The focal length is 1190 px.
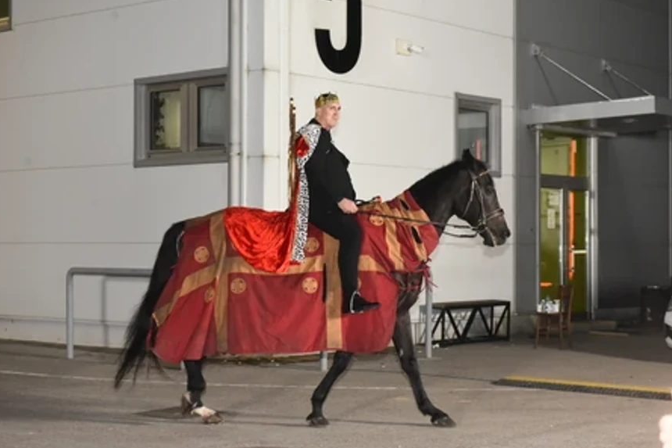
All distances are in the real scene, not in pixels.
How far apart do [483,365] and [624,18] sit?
30.6 feet

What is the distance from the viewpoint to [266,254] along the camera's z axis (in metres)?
9.66

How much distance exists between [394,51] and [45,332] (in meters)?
6.37

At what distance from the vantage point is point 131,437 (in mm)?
9108

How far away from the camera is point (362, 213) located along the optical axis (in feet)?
31.6

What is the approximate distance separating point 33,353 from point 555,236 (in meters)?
8.72

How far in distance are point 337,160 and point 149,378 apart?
450 cm

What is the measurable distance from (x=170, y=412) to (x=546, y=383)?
406 centimetres

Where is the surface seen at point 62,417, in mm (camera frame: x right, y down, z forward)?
(-2333, 1656, 10162)

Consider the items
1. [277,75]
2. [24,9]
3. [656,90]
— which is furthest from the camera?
[656,90]

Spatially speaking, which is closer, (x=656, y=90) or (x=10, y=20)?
(x=10, y=20)

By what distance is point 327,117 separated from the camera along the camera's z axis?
9.76 metres

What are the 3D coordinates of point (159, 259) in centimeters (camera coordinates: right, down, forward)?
(-150, 30, 1011)

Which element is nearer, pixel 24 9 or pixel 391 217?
pixel 391 217

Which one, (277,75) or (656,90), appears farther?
(656,90)

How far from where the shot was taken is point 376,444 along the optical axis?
884cm

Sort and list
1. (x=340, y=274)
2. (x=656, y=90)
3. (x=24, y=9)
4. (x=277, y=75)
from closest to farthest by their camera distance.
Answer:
(x=340, y=274), (x=277, y=75), (x=24, y=9), (x=656, y=90)

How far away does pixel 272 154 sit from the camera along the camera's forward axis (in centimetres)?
1467

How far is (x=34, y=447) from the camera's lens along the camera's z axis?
8.60 m

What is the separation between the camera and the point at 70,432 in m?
9.31

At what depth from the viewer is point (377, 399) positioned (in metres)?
11.4

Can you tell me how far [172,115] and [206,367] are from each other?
3.79 meters

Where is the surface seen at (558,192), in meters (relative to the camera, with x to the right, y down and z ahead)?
(3.70, -0.52, 19.79)
